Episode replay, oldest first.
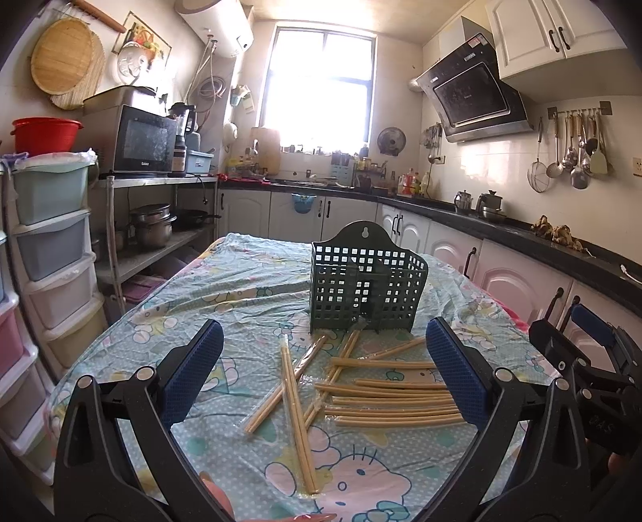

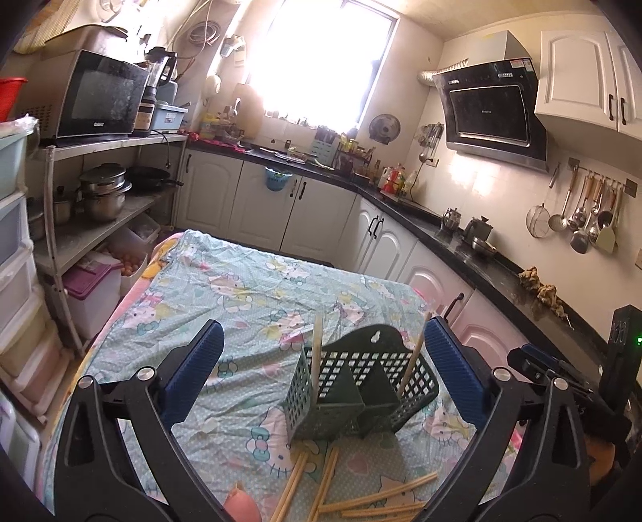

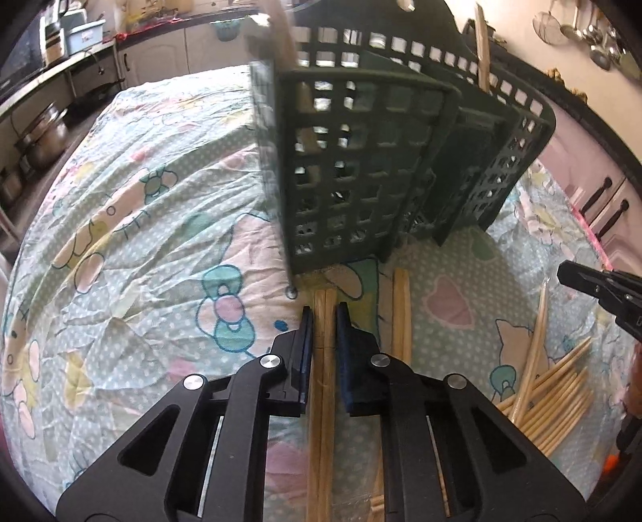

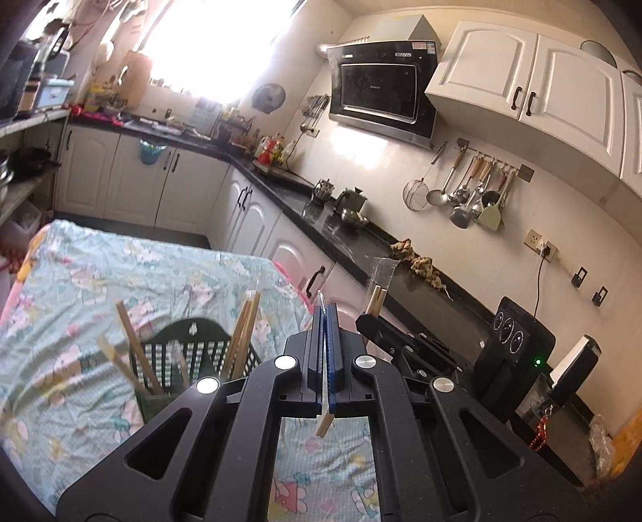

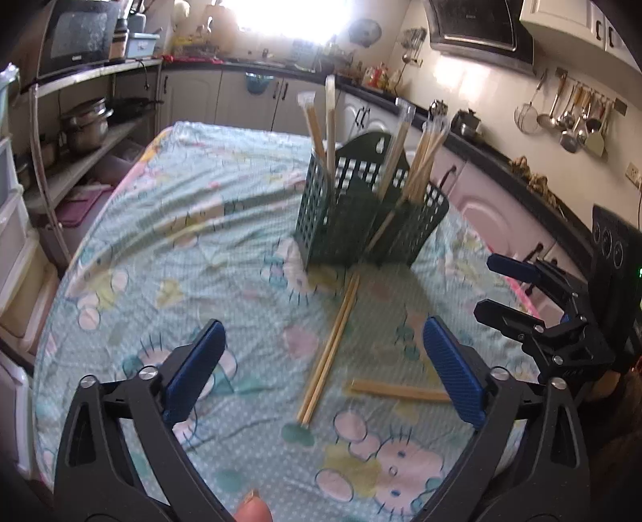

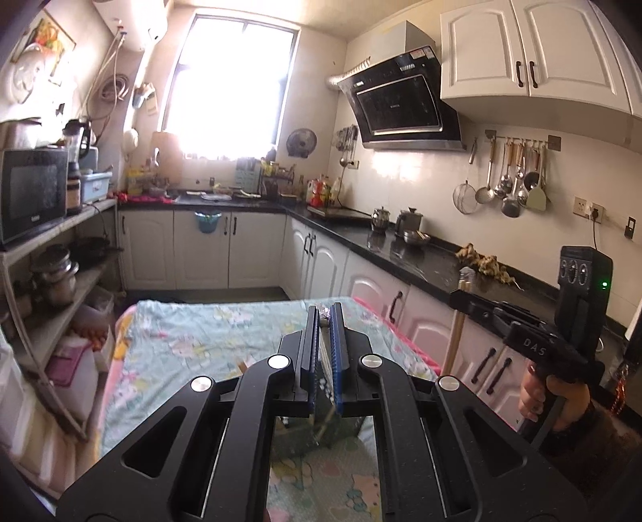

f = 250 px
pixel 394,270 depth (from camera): 82.9cm
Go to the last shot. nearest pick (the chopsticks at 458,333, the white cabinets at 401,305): the chopsticks
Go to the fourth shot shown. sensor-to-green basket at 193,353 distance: 28.3cm
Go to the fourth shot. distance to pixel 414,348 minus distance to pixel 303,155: -170.4cm
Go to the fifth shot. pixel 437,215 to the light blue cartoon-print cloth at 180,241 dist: 32.8cm
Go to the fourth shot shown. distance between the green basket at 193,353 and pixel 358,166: 143.5cm
